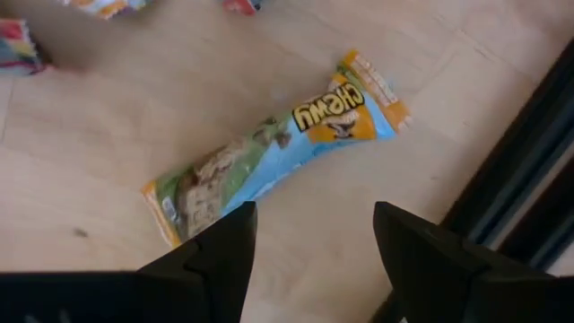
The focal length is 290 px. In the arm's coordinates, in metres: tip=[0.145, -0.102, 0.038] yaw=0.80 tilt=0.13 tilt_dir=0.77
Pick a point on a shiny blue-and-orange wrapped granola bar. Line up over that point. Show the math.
Shiny blue-and-orange wrapped granola bar: pixel (278, 148)
Where the gripper would land: (296, 166)
Error right in the picture ≈ -0.010 m
Error up in the picture ≈ 0.015 m
Picture right, in the arm's axes = (cos(yaw), sin(yaw)) = (cos(0.80), sin(0.80)) = (0.697, 0.717)
Picture up, in the arm's axes = (-sin(yaw), cos(yaw)) = (-0.717, 0.697)
Move = error right × picture right + error up × picture up = -0.010 × (0.697, 0.717) + 0.015 × (-0.717, 0.697) = (-0.018, 0.003) m
Goal = tip + move = (0.145, -0.102) + (-0.018, 0.003) = (0.127, -0.099) m
Length of the move = √((-0.018)² + 0.003²) = 0.018 m
Lined up before the move (within 0.02 m)? 0.018 < 0.02, so yes
